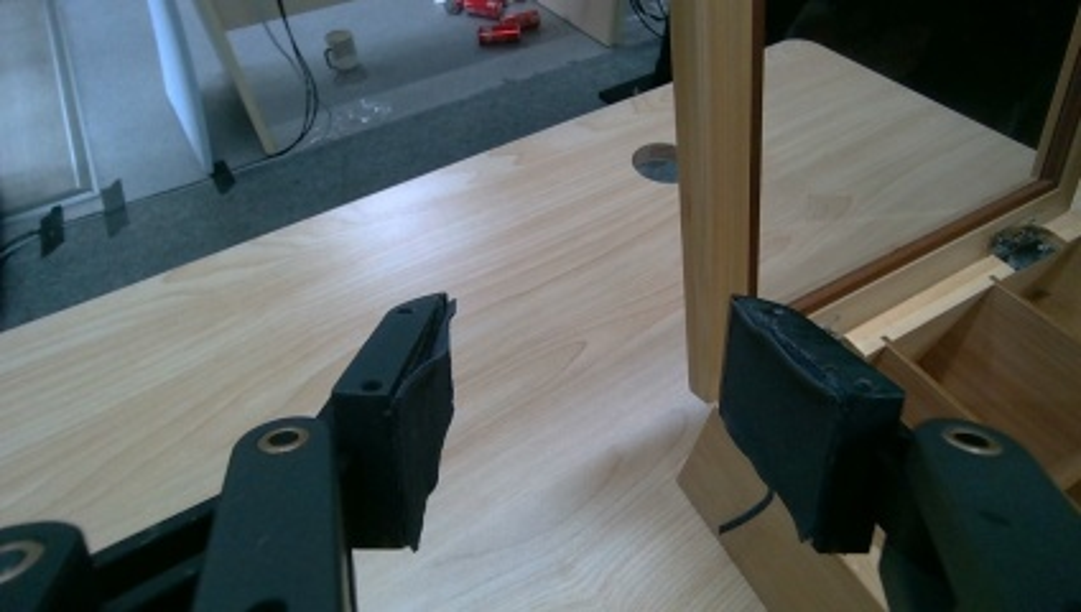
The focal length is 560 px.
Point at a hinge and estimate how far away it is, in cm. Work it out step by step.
Location: (1021, 243)
Edges: (1017, 225), (1036, 264)
Apparent span = sqrt((1036 - 1017)**2 + (264 - 225)**2) = 43 px
Actual span ~ 2.0 cm
Depth = focal length * actual span / apparent span = 560 * 2.0 / 43 = 26.0 cm
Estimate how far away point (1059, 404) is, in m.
0.235
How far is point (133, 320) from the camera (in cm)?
32.1
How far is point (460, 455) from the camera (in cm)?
26.9
